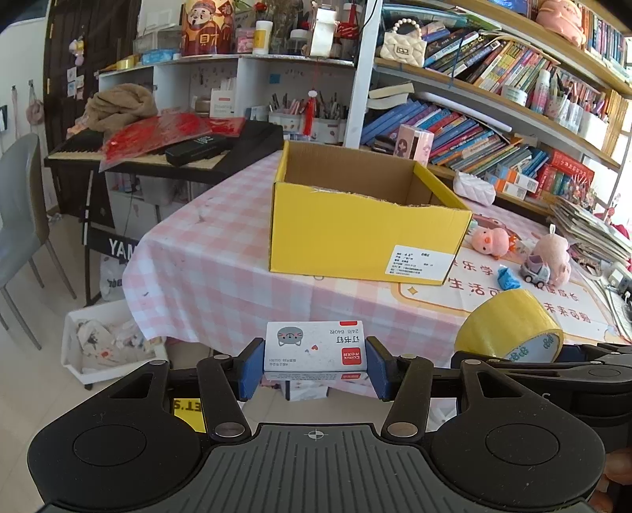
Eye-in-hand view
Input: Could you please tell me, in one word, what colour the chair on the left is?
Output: Gray
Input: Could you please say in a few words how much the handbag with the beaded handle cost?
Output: Can't tell from the photo.
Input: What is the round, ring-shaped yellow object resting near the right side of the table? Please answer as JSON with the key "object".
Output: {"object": "roll of tape"}
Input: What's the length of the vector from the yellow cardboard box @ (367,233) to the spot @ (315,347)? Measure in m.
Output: 0.217m
